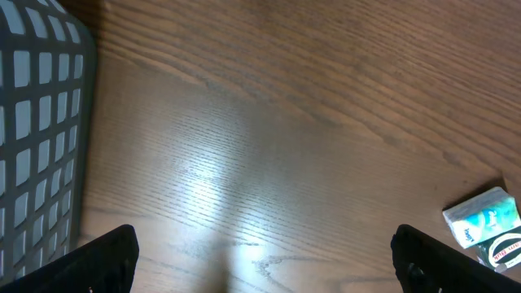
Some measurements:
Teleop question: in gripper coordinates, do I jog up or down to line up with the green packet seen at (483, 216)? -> down
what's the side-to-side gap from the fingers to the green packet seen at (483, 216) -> 0.276 m to the right
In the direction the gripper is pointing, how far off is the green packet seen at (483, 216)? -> 0.183 m
